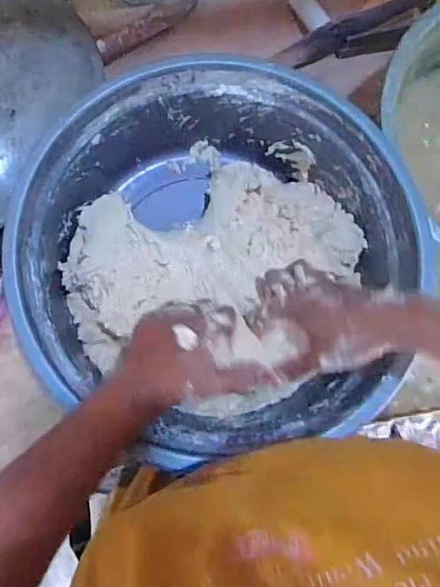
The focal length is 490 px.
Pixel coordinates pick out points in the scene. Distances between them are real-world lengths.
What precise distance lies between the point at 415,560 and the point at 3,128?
0.515 meters

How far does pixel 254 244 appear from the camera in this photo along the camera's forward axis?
569mm

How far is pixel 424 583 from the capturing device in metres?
0.266

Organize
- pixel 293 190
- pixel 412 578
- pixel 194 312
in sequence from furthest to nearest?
pixel 293 190, pixel 194 312, pixel 412 578

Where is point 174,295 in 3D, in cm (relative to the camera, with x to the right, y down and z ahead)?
(-5.0, -0.2, 52.6)

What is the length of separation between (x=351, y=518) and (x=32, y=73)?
1.751 feet

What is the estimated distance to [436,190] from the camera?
0.667 meters

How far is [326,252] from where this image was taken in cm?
58.0

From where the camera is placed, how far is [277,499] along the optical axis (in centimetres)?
31.9

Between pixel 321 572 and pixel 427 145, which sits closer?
pixel 321 572

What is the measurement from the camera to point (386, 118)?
21.19 inches

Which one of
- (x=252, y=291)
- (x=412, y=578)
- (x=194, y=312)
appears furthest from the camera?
(x=252, y=291)

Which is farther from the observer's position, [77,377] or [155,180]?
[155,180]

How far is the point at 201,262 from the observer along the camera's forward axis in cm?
52.9

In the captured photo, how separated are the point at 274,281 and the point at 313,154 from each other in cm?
20.1

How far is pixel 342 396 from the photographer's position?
0.526 meters

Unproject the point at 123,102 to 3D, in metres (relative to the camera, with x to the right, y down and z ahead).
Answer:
(-0.110, -0.220, 0.527)

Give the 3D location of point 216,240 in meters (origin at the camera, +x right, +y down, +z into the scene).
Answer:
(-0.005, -0.062, 0.552)

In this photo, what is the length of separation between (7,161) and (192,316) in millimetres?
273

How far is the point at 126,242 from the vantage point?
561mm

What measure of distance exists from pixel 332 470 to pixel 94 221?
1.223 ft

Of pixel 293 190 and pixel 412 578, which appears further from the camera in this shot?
pixel 293 190

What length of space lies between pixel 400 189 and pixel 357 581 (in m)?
0.367
